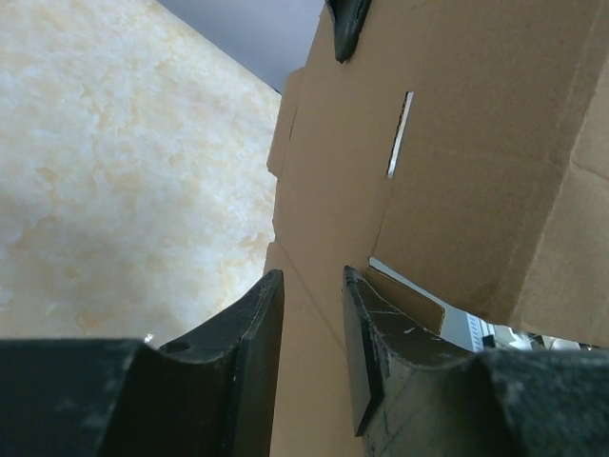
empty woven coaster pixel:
Not in view
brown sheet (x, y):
<457, 143>
